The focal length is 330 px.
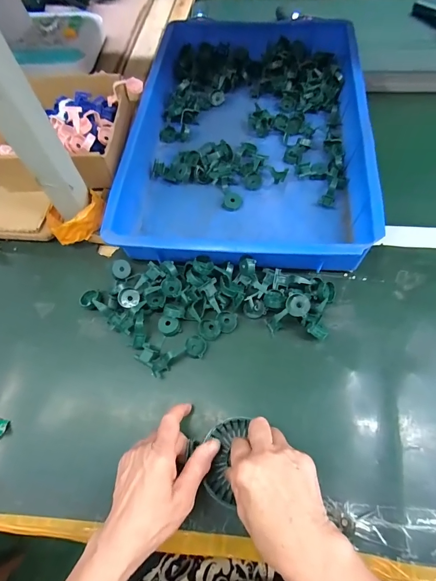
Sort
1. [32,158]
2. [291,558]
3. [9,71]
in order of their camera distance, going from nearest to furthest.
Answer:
1. [291,558]
2. [9,71]
3. [32,158]

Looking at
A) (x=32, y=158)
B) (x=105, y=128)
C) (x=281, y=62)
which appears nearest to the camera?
(x=32, y=158)

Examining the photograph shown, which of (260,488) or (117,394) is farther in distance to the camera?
(117,394)

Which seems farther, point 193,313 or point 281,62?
point 281,62

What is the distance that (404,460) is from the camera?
1.234 feet

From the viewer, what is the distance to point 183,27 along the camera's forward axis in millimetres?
658

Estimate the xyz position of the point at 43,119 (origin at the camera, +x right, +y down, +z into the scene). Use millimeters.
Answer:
(-206, -201, 387)

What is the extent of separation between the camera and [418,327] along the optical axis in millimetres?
429

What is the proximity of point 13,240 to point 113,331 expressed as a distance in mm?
246

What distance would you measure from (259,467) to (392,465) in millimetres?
186

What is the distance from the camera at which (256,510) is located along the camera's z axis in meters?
0.281

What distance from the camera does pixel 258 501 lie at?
0.282 meters

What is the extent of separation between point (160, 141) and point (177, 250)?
0.854 feet

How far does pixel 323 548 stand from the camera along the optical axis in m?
0.265

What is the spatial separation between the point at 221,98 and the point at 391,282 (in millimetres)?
458

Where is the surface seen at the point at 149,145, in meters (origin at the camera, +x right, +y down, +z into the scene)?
(-0.116, -0.248, 0.563)

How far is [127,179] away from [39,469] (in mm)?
399

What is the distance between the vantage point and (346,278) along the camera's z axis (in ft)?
1.540

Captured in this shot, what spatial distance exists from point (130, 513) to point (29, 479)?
170 mm

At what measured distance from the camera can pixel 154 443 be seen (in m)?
0.334

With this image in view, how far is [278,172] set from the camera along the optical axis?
54.3 centimetres

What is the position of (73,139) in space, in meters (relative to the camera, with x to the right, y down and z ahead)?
(-0.229, -0.239, 0.520)

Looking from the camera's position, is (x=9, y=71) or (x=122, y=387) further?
(x=122, y=387)
